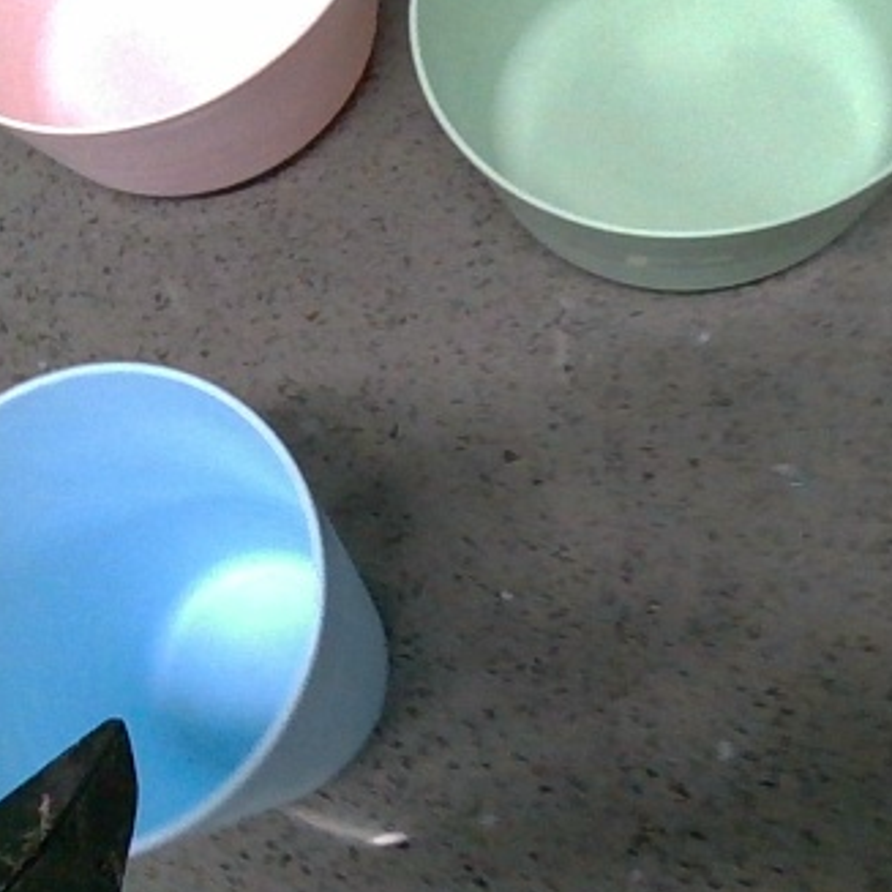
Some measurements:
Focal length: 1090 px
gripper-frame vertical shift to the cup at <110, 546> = Down 0.044 m
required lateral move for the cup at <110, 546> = Left
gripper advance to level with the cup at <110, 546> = 0.104 m
